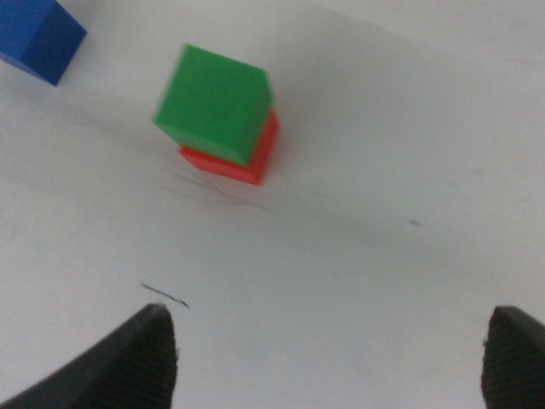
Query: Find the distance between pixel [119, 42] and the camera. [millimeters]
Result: Approx. 429 mm
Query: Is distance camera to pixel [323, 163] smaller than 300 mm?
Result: No
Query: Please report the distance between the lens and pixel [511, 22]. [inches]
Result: Approx. 15.6 in
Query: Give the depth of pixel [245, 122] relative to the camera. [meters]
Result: Approx. 0.310 m
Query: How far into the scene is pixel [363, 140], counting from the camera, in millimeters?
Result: Approx. 393 mm
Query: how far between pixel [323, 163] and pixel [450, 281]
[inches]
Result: Approx. 5.0 in
